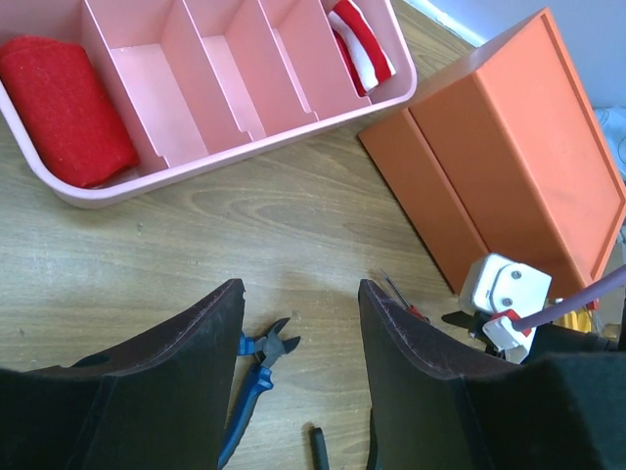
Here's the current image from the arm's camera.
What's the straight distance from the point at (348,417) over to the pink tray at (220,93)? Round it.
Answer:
31 cm
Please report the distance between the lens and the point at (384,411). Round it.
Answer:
9 cm
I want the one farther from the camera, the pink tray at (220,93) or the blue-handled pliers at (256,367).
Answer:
the blue-handled pliers
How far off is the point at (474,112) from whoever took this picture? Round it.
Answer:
31 cm
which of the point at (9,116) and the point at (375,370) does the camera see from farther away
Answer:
the point at (9,116)
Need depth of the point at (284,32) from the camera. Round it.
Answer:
36 cm
